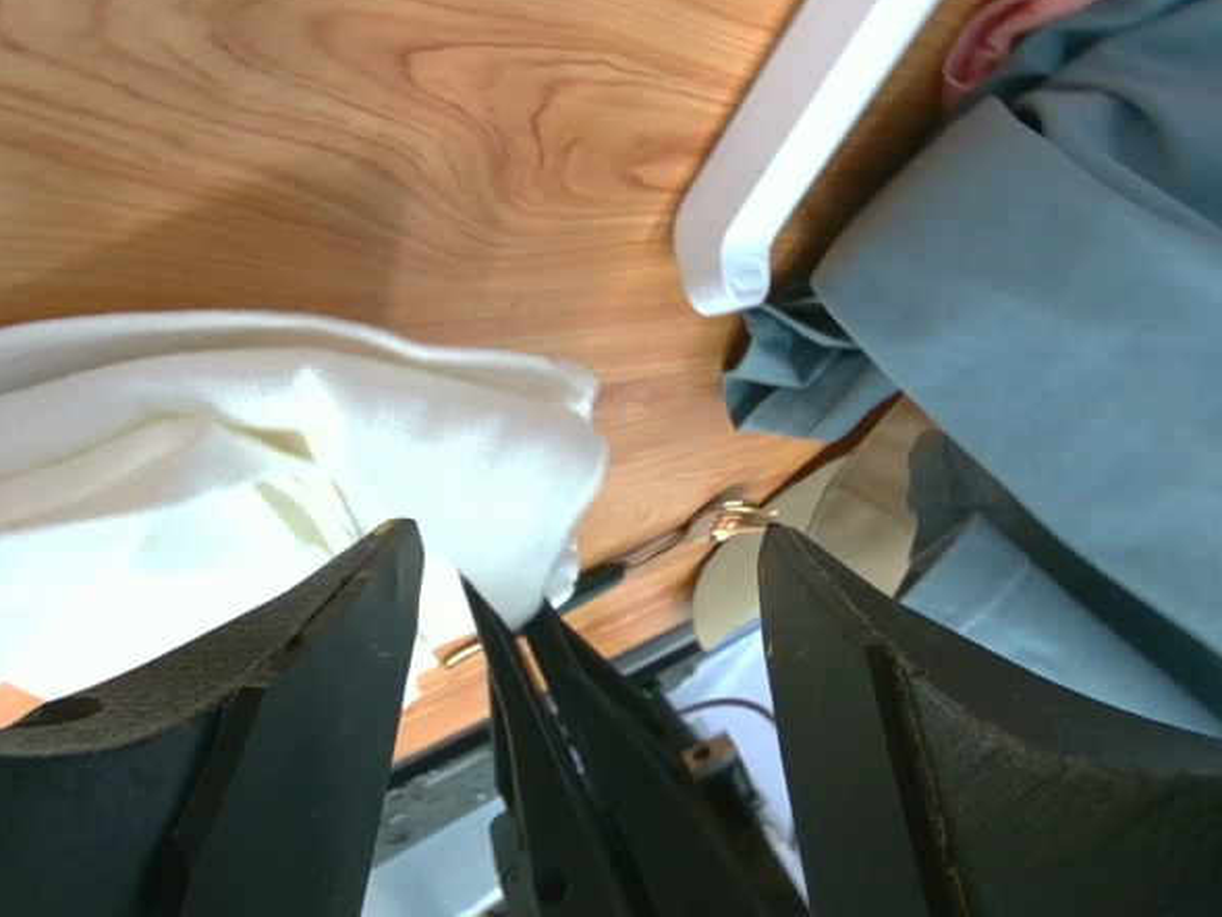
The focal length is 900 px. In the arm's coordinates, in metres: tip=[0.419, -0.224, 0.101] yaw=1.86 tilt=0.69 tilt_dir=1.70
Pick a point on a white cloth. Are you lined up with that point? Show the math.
White cloth: pixel (63, 486)
Going straight down, the gripper lands at: (317, 228)
Offset right in the image ≈ -0.067 m
Offset up in the image ≈ -0.003 m
Image right, in the arm's axes = (cos(yaw), sin(yaw)) = (cos(1.86), sin(1.86)) = (-0.285, 0.958)
Image up, in the arm's axes = (-sin(yaw), cos(yaw)) = (-0.958, -0.285)
Move = offset right · image right + offset up · image up = -0.067 · (-0.285, 0.958) + (-0.003) · (-0.958, -0.285) = (0.022, -0.063) m
Goal = tip + move = (0.419, -0.224) + (0.022, -0.063) = (0.441, -0.287) m
Distance to move = √(0.022² + (-0.063)²) = 0.067 m
Lined up (within 0.02 m)? 0.067 ≥ 0.02, so no
